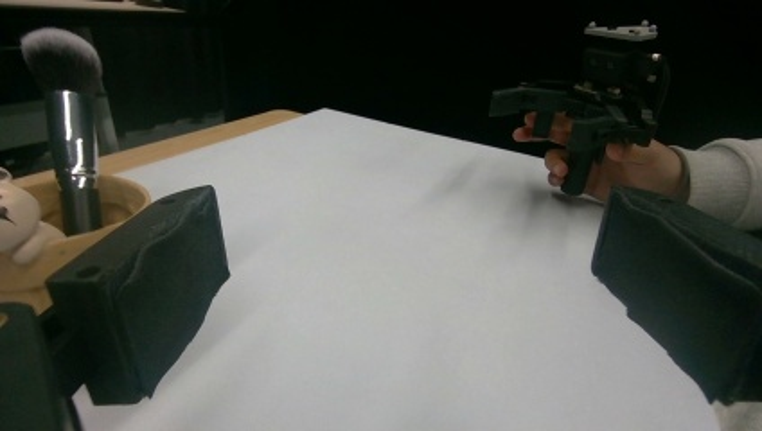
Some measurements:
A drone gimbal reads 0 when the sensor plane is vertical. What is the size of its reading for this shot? 28 deg.
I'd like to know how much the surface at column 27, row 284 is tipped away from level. 89 deg.
